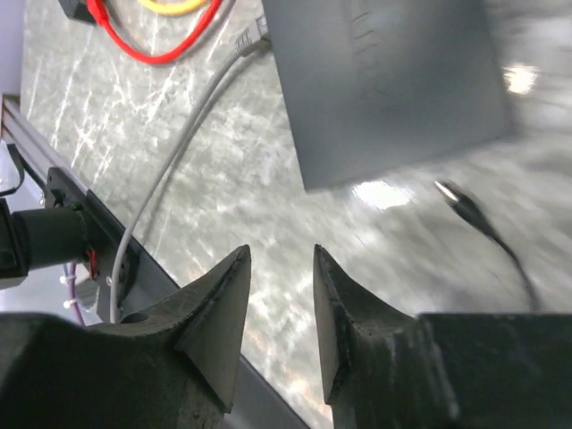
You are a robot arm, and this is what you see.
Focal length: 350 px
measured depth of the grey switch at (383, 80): 15.7 cm.
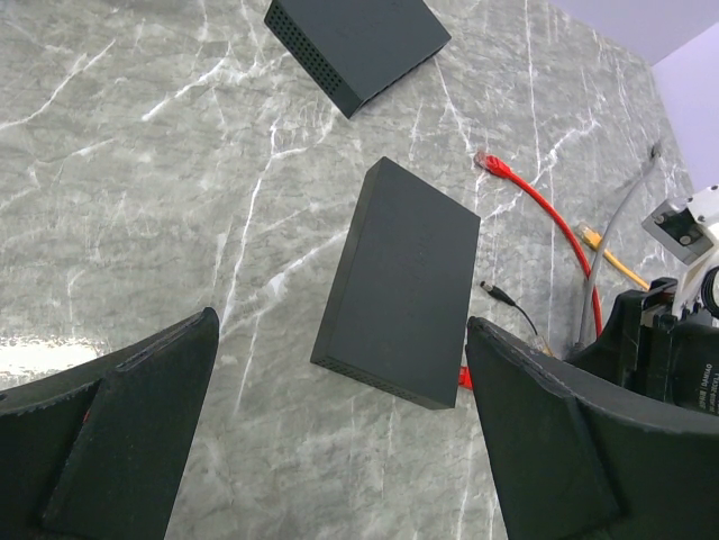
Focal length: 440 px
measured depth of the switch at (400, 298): 29.5 cm.
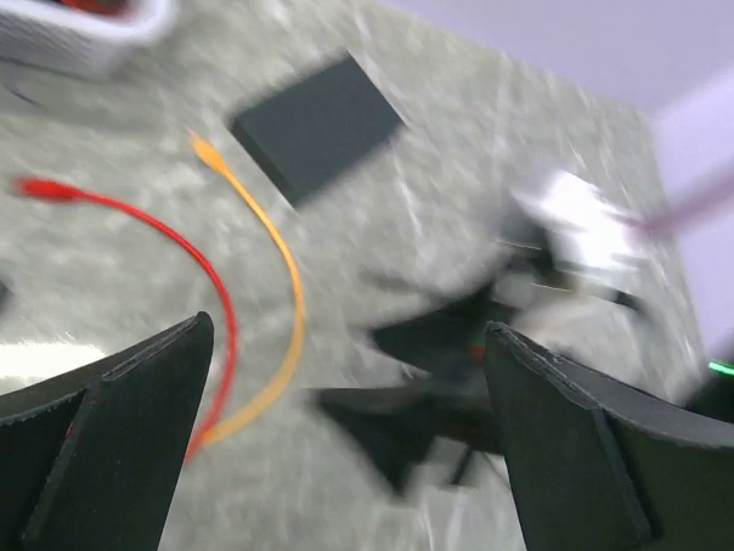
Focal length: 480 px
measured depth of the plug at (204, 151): 41.1 cm.
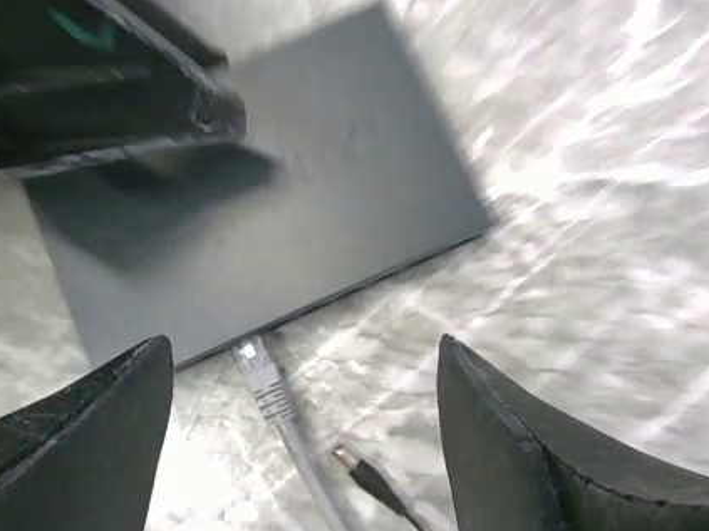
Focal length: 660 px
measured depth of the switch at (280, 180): 24.5 cm.
